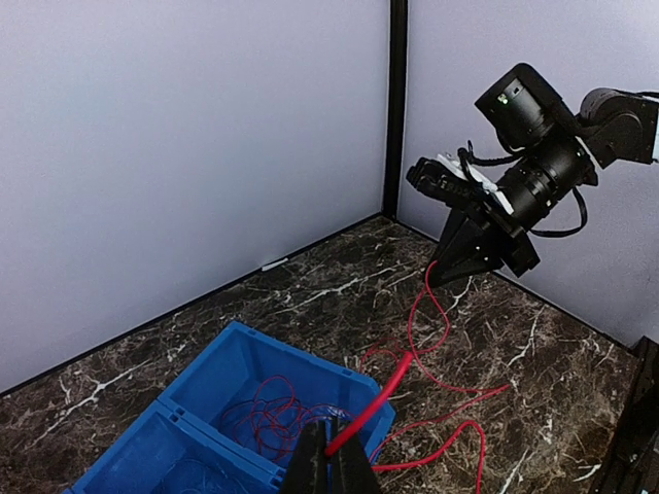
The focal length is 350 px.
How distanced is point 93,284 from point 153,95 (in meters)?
0.334

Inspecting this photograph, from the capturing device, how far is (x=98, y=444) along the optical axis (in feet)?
1.281

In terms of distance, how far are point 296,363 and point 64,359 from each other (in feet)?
1.559

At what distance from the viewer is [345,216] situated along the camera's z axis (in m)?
0.883

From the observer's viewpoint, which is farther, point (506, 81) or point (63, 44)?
point (63, 44)

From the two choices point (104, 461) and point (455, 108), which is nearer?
point (104, 461)

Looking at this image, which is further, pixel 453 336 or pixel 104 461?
pixel 453 336

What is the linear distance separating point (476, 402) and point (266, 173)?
0.549m

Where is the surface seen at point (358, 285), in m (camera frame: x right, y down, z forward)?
(0.074, 0.072, 0.685)

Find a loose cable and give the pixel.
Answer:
[412,329]

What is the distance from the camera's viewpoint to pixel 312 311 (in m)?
0.628

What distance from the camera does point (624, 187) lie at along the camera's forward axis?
463 millimetres

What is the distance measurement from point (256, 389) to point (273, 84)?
0.519 m

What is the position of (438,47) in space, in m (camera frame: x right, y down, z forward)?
(0.258, -0.442, 0.665)

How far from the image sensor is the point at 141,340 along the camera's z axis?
0.567m

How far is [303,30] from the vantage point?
0.579 meters

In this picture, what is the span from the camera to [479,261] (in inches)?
12.90

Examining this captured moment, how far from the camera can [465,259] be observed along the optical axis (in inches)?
12.95
